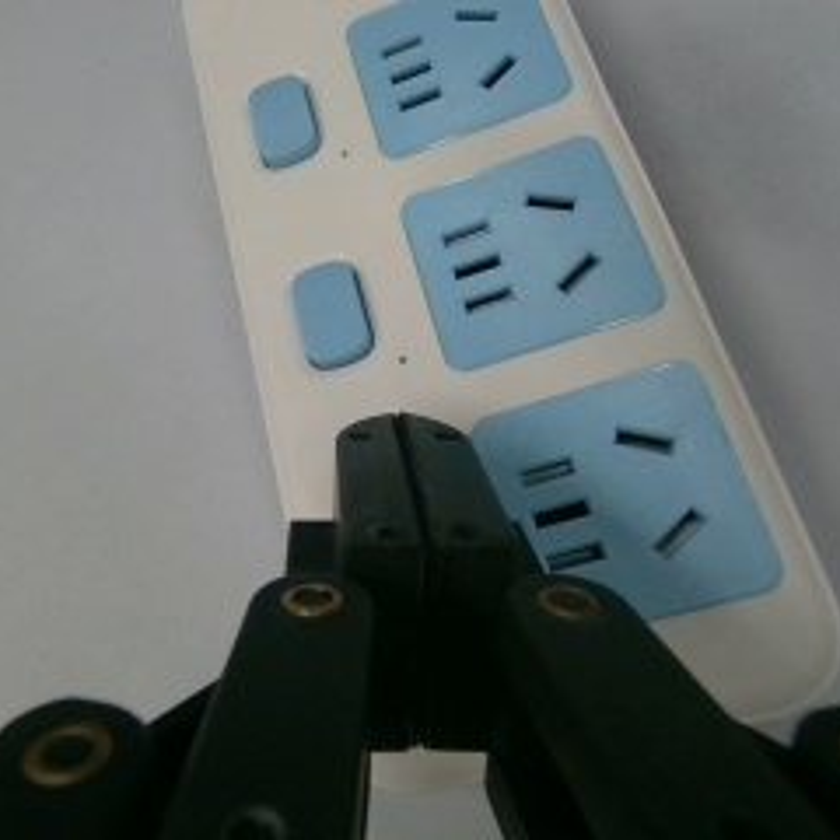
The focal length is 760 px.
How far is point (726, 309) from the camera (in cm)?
14.0
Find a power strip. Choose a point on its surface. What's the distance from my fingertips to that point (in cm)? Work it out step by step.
Where the fingertips would meet: pixel (377, 464), depth ~ 11.2 cm
Power strip: pixel (523, 285), depth ~ 12.0 cm
Forward = object depth - fingertip depth = 12.0 - 11.2 = 0.8 cm
Right of the fingertips ~ 2.4 cm
Down from the fingertips ~ -2.8 cm
Straight-line distance = sqrt(forward**2 + right**2 + down**2) = sqrt(0.8**2 + 2.4**2 + (-2.8)**2) = 3.8 cm
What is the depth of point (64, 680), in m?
0.156
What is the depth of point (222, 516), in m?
0.155
